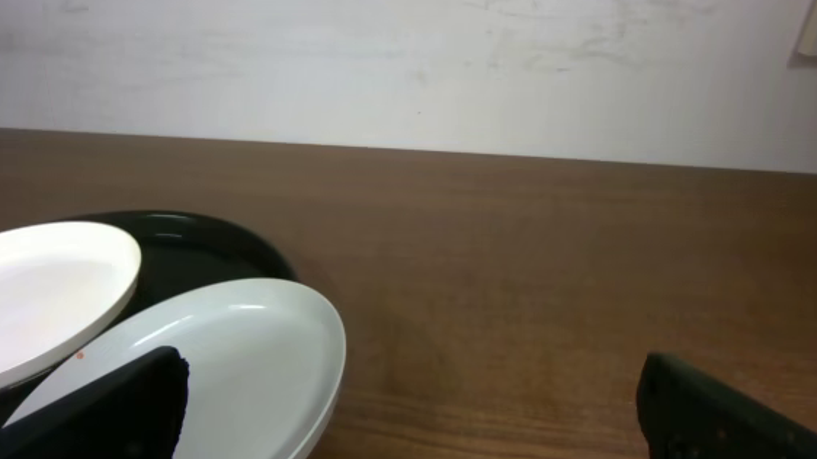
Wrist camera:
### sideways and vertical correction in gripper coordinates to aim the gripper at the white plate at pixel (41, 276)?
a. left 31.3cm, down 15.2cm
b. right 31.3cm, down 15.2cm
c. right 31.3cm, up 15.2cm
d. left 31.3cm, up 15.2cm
a. left 31.3cm, down 15.2cm

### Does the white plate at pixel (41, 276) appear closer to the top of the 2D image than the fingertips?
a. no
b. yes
b. yes

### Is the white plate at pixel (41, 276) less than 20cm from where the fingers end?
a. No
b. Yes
a. No

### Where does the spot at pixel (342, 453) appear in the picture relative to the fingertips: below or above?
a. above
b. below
b. below

